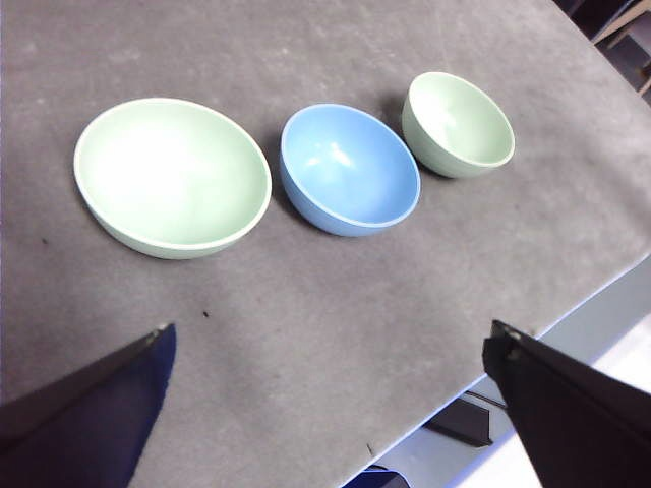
Let's figure out how wide the pale green bowl at 174,176 is. Measure in m. Number only.
Answer:
0.136
Who's closer to the camera, the pale green bowl at 174,176 or the blue ribbed bowl at 348,168?
Answer:
pale green bowl
